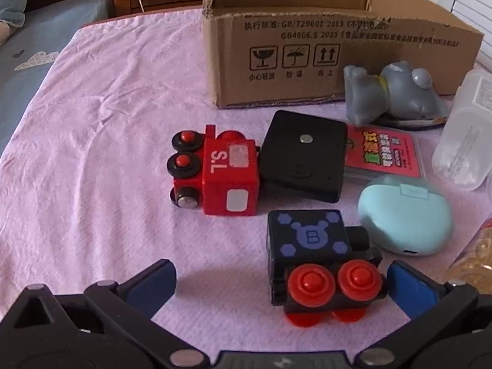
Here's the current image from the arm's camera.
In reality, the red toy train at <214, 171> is forty-eight millimetres wide.
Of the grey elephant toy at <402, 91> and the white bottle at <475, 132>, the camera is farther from the grey elephant toy.
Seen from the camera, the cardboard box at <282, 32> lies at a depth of two hundred five millimetres.
